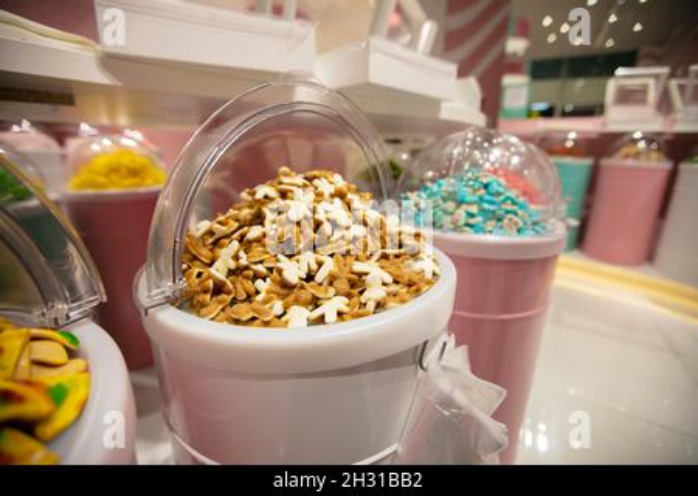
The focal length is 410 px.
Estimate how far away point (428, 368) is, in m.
0.508
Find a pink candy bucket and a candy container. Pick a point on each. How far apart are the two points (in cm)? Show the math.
Pink candy bucket: at (503, 309), depth ≈ 76.7 cm
Candy container: at (287, 287), depth ≈ 49.2 cm
Difference in the image plane ≈ 36.6 cm
Depth difference = 76.7 - 49.2 = 27.5 cm
Distance = √(difference in the image plane² + depth difference²) = √(36.6² + 27.5²) = 45.8 cm
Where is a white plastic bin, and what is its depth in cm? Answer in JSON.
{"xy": [292, 383], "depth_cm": 42.7}
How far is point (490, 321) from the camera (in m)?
0.775
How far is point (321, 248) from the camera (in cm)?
53.8
